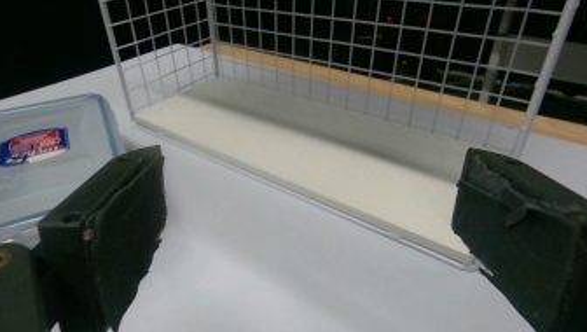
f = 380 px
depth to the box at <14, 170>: 27.5 centimeters
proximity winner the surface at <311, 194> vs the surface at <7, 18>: the surface at <311, 194>
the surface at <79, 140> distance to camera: 31.3 centimeters
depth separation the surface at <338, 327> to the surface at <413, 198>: 8.2 centimeters
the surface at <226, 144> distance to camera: 39.8 centimeters
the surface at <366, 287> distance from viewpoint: 26.9 centimeters
